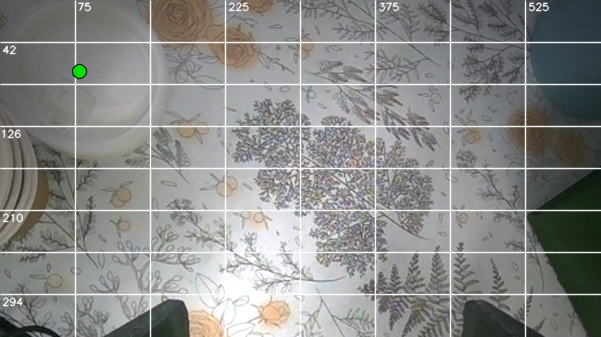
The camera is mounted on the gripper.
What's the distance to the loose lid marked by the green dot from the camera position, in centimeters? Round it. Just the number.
32

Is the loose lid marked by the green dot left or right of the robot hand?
left

